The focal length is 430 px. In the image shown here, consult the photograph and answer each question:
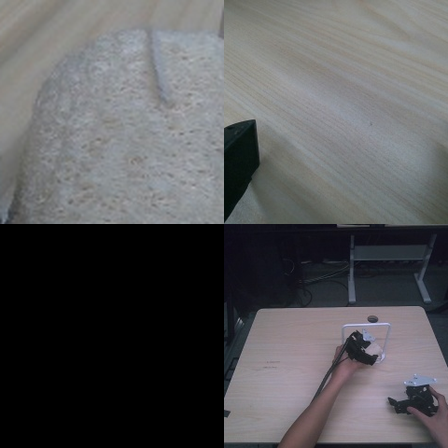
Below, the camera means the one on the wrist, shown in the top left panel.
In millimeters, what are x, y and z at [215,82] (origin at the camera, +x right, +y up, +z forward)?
(23, 7, 98)

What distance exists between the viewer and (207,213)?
0.067 metres

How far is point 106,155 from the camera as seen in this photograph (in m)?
0.074

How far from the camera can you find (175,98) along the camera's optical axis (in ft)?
0.314

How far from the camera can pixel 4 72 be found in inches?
7.20

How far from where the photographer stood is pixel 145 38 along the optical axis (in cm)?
9.3

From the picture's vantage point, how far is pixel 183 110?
0.309 ft

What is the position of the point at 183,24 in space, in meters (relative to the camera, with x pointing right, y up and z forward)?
(0.031, 0.038, 0.192)

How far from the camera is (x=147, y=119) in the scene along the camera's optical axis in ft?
0.280

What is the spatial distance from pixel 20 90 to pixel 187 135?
0.373 feet

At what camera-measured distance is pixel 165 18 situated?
0.194 meters

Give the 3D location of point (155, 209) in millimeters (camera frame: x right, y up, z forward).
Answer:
(7, -15, 66)

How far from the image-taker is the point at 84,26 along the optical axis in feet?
0.638
